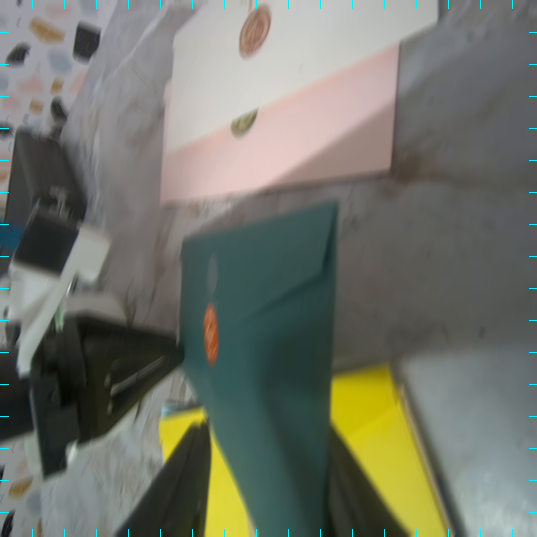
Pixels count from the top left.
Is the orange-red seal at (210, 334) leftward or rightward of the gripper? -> left
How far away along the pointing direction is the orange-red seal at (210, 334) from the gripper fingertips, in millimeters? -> 73 mm
